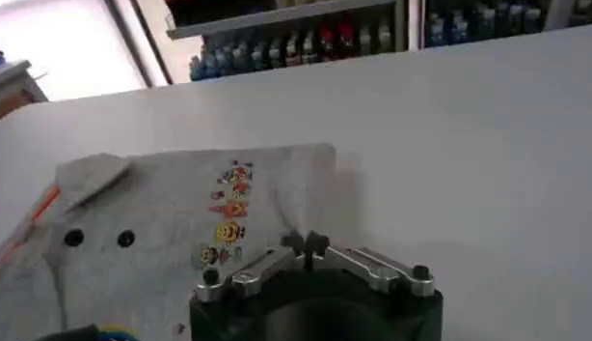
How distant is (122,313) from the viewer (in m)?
0.216

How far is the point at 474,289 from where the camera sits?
19.0 cm

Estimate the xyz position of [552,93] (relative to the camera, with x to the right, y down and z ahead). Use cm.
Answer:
(26.7, -8.0, 32.7)

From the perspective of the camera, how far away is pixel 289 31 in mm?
1427

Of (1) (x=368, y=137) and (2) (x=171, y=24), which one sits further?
(2) (x=171, y=24)

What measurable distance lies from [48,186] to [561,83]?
593 mm

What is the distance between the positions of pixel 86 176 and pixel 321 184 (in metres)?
0.232

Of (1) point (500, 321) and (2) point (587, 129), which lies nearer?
(1) point (500, 321)

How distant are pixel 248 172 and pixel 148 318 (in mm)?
134

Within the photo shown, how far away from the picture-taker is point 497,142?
287mm

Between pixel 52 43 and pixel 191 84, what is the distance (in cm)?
227.2

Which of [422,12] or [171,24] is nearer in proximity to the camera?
[422,12]

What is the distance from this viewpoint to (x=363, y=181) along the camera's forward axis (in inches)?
11.13

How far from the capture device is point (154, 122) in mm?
469

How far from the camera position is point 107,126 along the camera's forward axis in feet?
1.612

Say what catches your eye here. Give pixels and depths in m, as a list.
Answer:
- fabric [275,200]: 0.257 m

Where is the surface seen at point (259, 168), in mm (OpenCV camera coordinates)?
(-32, -2, 286)

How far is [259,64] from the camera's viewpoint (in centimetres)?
131.3
